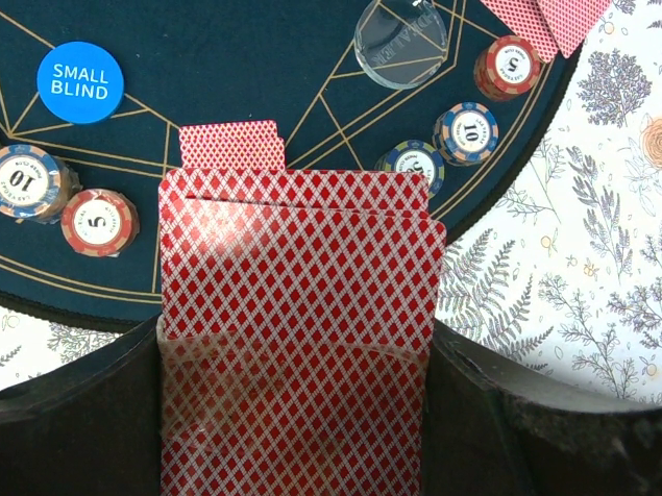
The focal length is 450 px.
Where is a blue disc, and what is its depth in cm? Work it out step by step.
Pixel: (80, 82)
Edges: (38, 82), (123, 82)
Span in the image = 123 - 38 = 85 px
Physical span: about 5.0 cm
Distance from the camera = focal length * physical span / span in the image = 450 * 5.0 / 85 = 26.5 cm
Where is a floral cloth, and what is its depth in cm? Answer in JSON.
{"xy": [587, 278], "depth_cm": 33.7}
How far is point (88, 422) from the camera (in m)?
0.033
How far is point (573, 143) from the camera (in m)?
0.334
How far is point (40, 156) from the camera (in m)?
0.245
